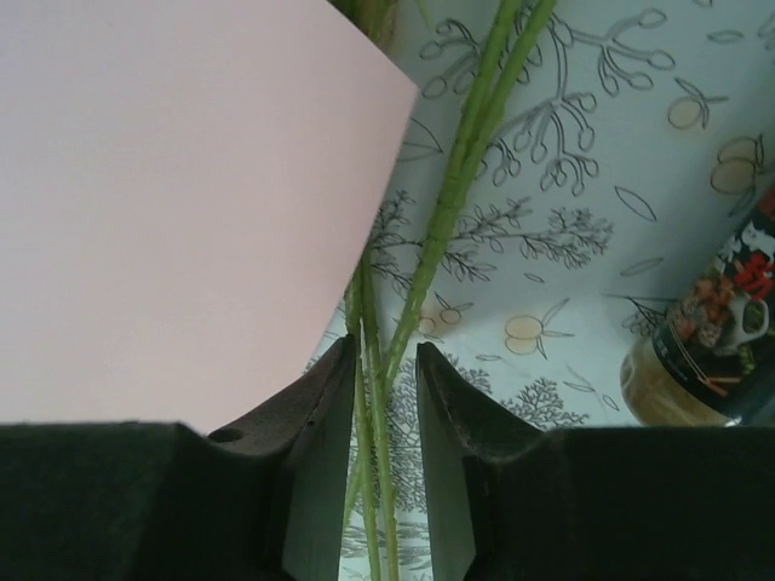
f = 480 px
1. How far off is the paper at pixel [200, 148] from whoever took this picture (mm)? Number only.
133
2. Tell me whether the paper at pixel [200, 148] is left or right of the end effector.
left
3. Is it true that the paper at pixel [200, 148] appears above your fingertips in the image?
yes
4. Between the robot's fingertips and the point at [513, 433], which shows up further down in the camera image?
the point at [513, 433]
